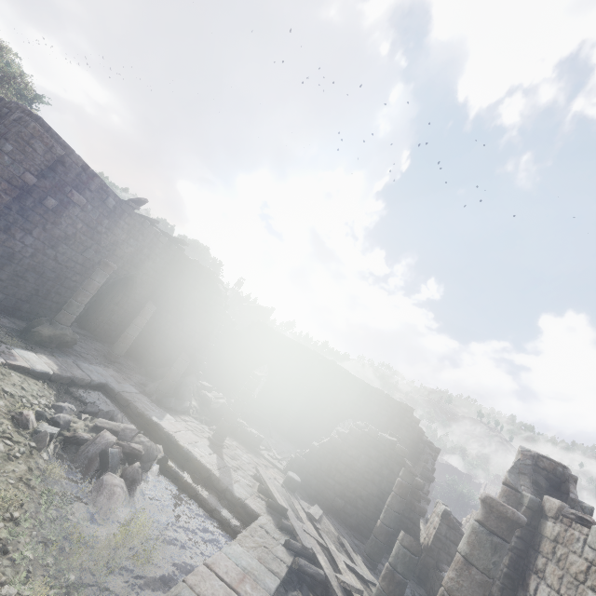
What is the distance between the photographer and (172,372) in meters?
13.6

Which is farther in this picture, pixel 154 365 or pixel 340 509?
pixel 154 365

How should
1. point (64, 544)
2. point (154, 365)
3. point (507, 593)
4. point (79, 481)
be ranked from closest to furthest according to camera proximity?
point (64, 544) → point (79, 481) → point (507, 593) → point (154, 365)

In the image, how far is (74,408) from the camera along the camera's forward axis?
823 cm

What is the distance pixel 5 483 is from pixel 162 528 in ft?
10.2

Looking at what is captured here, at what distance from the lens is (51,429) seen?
6.69 metres

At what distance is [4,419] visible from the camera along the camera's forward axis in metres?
6.15

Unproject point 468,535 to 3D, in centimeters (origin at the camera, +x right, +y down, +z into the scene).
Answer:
(257, 356, 448)

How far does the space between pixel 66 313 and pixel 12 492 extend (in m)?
8.46

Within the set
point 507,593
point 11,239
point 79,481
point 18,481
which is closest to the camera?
point 18,481

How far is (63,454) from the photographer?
258 inches

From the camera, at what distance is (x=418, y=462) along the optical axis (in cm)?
2056

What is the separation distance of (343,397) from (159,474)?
17.4 meters

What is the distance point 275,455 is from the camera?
14977mm

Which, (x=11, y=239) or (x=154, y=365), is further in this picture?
(x=154, y=365)

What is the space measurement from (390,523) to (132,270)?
55.6 ft

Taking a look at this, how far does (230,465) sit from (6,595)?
26.5 feet

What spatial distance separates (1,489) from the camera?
15.5ft

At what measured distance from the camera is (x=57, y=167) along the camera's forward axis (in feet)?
38.5

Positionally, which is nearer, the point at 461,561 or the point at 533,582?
the point at 461,561

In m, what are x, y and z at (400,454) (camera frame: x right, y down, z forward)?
(4.59, 7.01, 13.30)

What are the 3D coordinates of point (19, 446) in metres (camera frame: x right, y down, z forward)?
(-5.45, 2.90, 5.83)

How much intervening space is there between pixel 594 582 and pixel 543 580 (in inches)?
54.3
